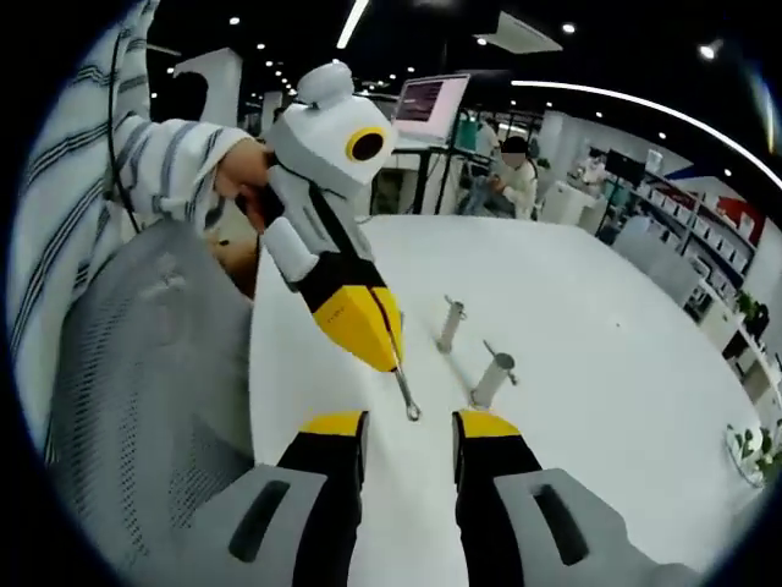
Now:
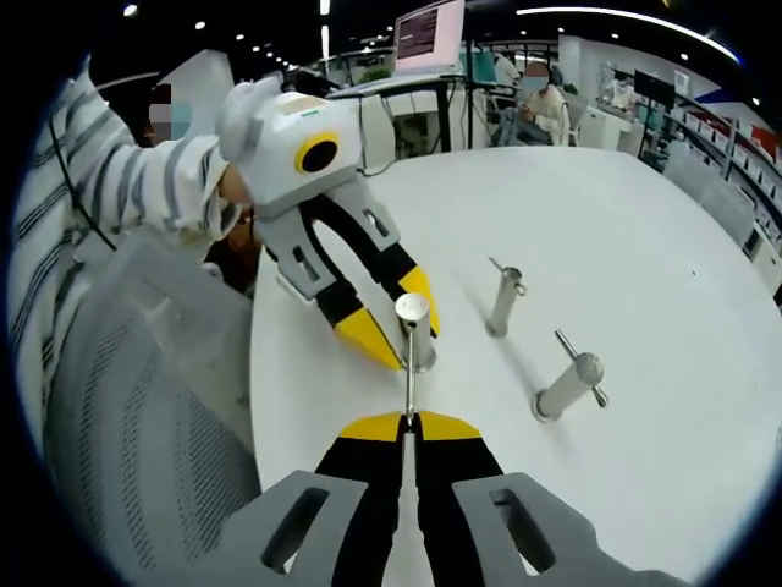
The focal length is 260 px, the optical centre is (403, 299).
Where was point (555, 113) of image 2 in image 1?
[524, 186]
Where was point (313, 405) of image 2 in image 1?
[304, 384]
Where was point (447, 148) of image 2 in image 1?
[418, 209]
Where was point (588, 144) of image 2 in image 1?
[547, 219]
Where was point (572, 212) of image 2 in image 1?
[514, 274]
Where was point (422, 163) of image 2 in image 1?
[396, 220]
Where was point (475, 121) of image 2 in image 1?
[448, 186]
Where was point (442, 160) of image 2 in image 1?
[414, 220]
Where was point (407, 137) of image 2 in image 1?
[382, 188]
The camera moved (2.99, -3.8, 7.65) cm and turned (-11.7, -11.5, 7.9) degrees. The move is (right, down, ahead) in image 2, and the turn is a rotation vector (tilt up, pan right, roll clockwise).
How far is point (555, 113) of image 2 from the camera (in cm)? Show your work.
Match in image 1: (524, 186)
Lens distortion: too large to triangulate
Estimated depth ≈ 130.2 cm
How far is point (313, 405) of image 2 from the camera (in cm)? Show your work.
Match in image 1: (304, 384)
Lens distortion: too large to triangulate
Estimated depth ≈ 17.6 cm
